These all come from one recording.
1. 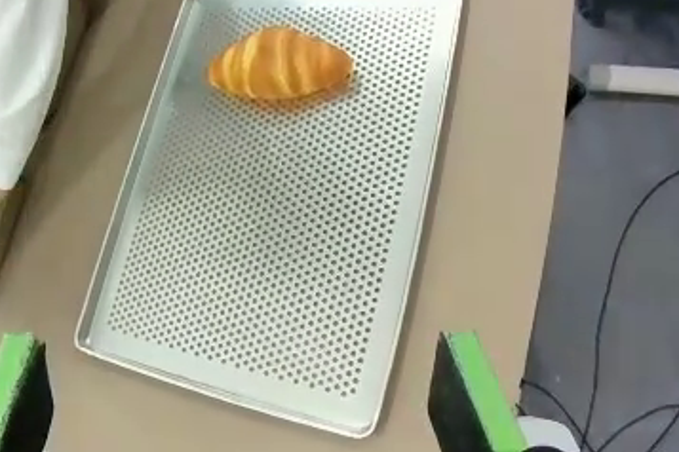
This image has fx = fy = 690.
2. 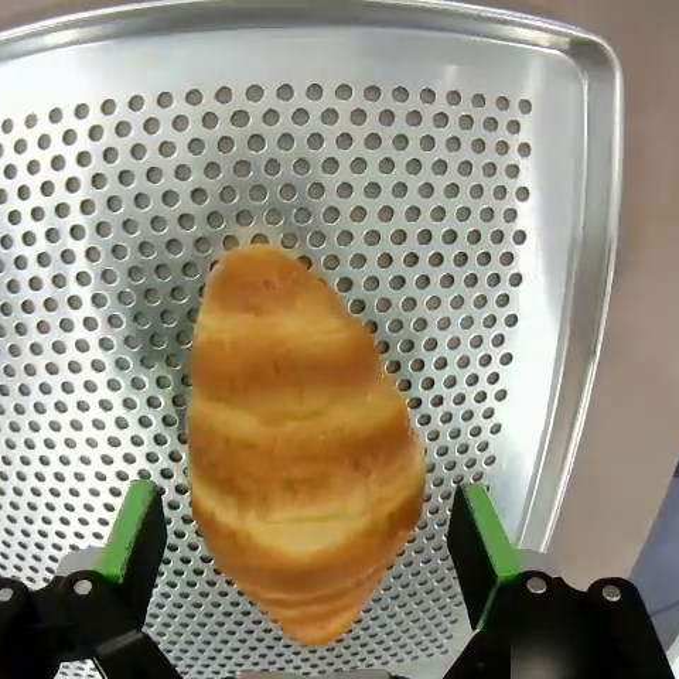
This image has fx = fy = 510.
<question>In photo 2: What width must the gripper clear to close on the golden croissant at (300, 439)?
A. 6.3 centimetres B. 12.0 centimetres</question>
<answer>A</answer>
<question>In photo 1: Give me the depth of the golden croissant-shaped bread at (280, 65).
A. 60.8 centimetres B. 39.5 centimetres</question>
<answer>A</answer>
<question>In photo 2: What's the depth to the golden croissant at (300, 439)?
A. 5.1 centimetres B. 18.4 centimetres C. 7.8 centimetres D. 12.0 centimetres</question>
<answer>D</answer>
